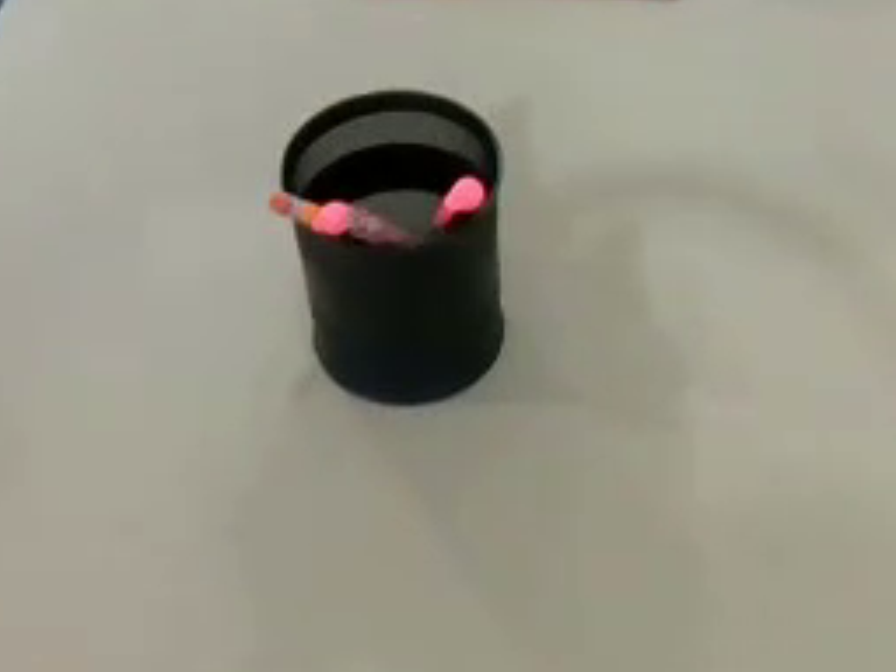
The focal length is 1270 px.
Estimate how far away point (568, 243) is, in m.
0.56
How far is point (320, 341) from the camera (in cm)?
51.7
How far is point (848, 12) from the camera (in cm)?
62.8
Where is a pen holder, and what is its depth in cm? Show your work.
Pixel: (411, 327)
Endpoints: (388, 92), (395, 403)
Span in pixels = √((395 - 388)² + (403 - 92)²) = 311 px
Physical span ≈ 12.5 cm
Depth = focal length × physical span / span in pixels = 1270 × 12.5 / 311 = 51.0 cm
